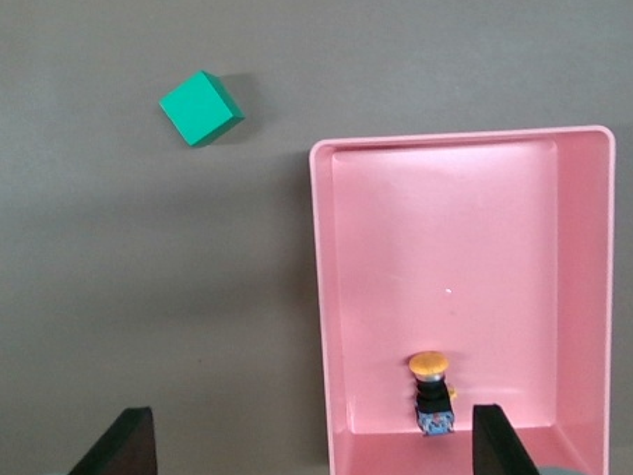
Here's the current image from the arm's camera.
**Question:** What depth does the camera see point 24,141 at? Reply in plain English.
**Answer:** From the viewpoint of this photo, point 24,141 is 55cm away.

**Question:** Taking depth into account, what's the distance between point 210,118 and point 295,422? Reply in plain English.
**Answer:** Straight-line distance, point 210,118 to point 295,422: 33cm.

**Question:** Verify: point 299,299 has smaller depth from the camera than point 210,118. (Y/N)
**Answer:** N.

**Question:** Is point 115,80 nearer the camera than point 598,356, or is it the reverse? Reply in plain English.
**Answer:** Between point 115,80 and point 598,356, the one that comes first in depth is point 598,356.

